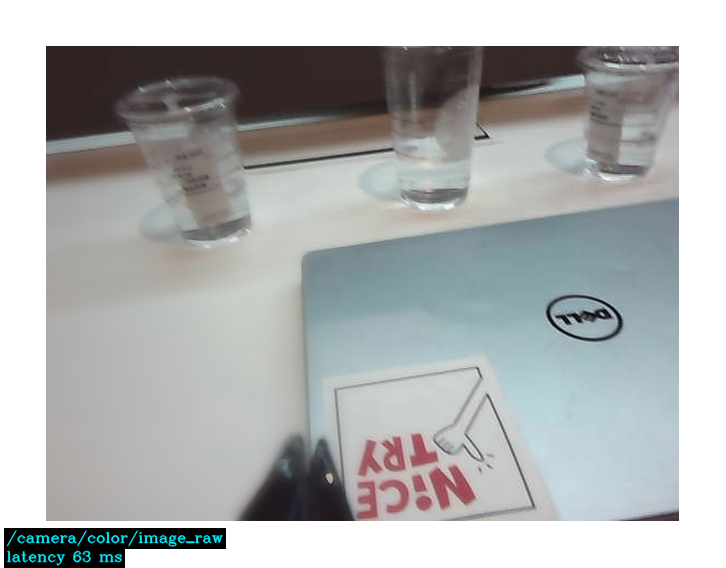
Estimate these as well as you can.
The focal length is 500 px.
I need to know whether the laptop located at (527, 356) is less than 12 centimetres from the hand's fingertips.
no
